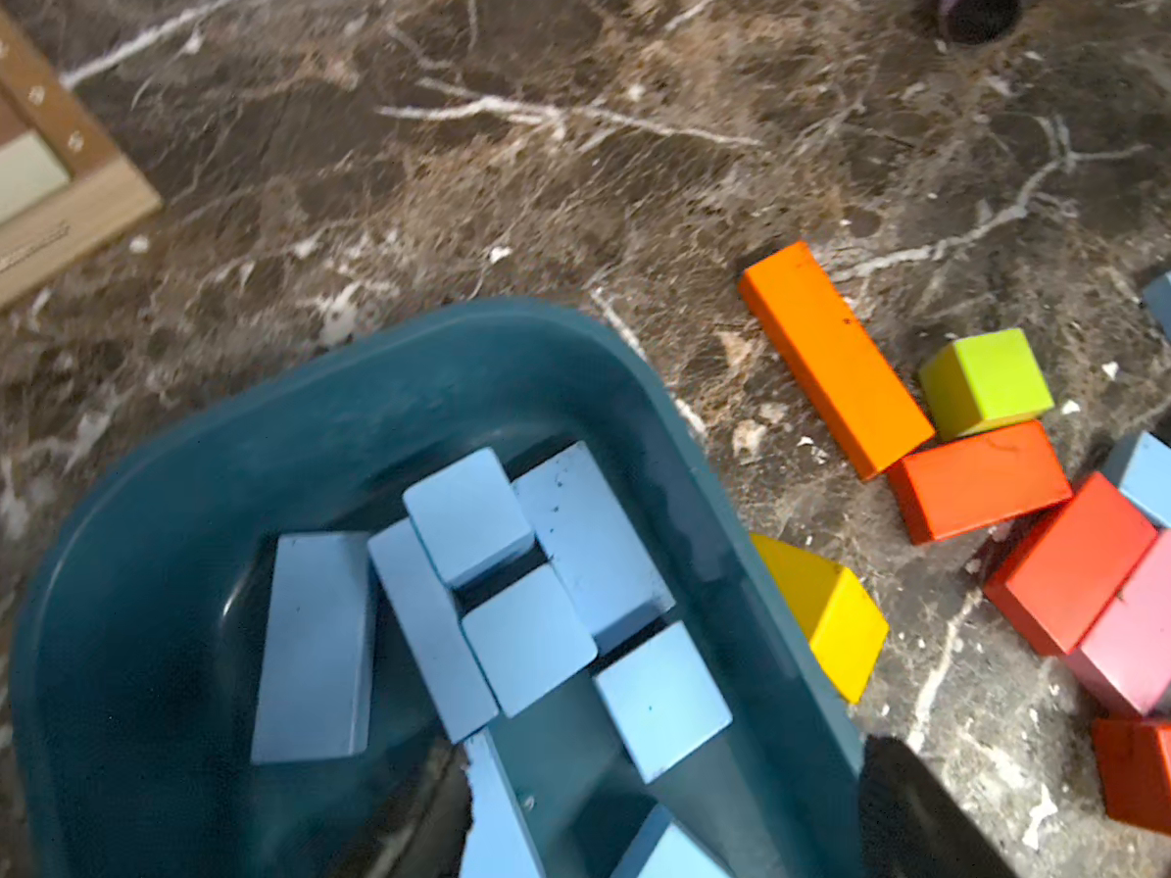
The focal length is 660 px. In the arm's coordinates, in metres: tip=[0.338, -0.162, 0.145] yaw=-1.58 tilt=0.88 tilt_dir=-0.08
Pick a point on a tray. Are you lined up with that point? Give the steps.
Tray: at (135, 636)
Spot straight below the gripper: (623, 731)
Offset right in the picture ≈ -0.130 m
Offset up in the picture ≈ 0.022 m
Picture right, in the arm's axes = (cos(yaw), sin(yaw)) = (cos(-1.58), sin(-1.58)) = (-0.009, -1.000)
Picture up, in the arm's axes = (-sin(yaw), cos(yaw)) = (1.000, -0.009)
Move = offset right × picture right + offset up × picture up = -0.130 × (-0.009, -1.000) + 0.022 × (1.000, -0.009) = (0.023, 0.130) m
New position = tip + move = (0.338, -0.162) + (0.023, 0.130) = (0.361, -0.032) m
Length of the move = √(0.023² + 0.130²) = 0.132 m
Lined up (within 0.02 m)? 0.132 ≥ 0.02, so no
